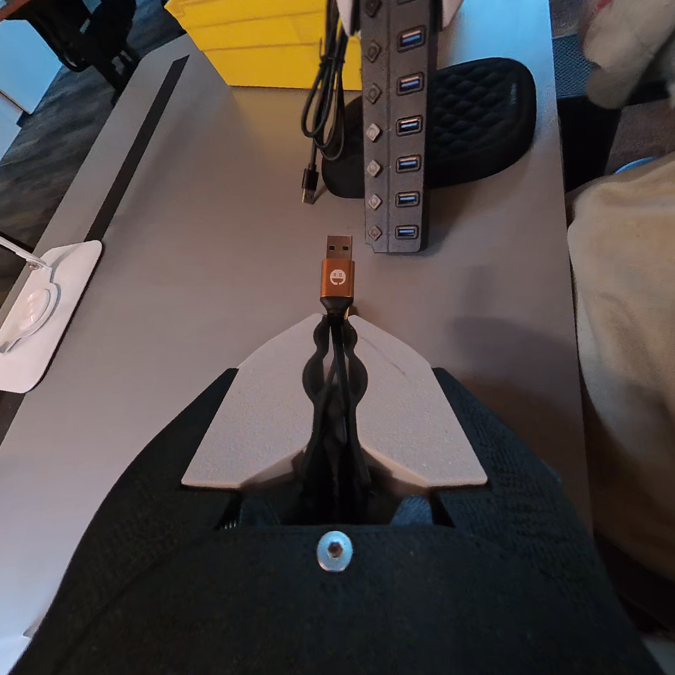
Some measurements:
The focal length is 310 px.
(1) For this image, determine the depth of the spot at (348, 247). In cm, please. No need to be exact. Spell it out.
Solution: fourteen centimetres
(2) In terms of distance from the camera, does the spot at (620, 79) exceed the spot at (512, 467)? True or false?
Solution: true
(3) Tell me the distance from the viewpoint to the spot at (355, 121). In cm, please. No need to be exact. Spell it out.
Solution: thirty-one centimetres
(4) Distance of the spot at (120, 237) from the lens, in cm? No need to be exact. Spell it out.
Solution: forty-three centimetres
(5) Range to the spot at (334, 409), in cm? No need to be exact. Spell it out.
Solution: twenty centimetres
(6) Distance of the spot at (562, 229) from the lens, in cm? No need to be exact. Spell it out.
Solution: twenty-one centimetres
